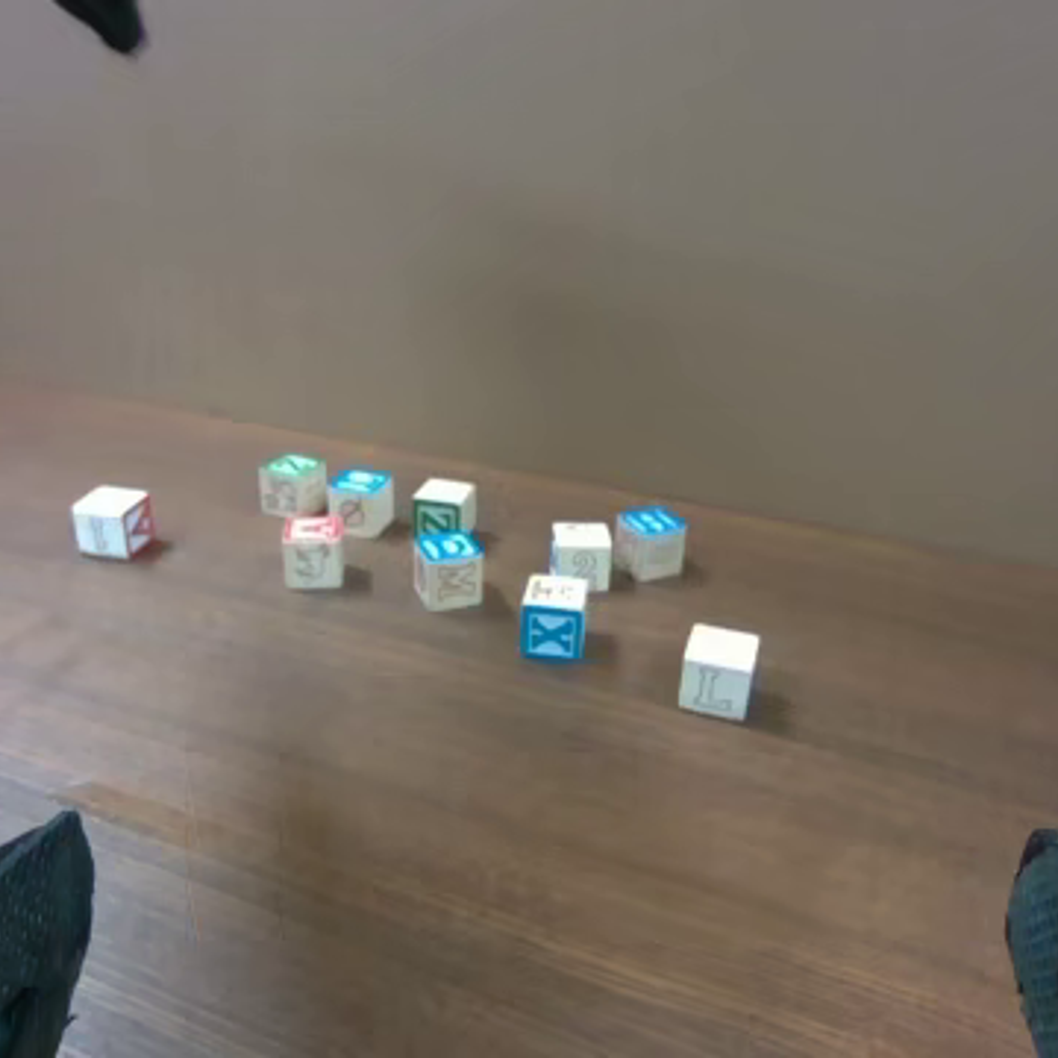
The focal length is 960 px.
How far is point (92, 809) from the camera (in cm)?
35.6
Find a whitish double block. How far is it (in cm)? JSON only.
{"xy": [448, 571], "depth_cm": 49.3}
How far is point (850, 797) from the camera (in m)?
0.385
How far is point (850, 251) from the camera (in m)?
0.551
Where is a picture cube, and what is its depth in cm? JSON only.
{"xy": [721, 650], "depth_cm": 42.9}
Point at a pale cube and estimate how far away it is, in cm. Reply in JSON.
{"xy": [362, 486], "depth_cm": 56.7}
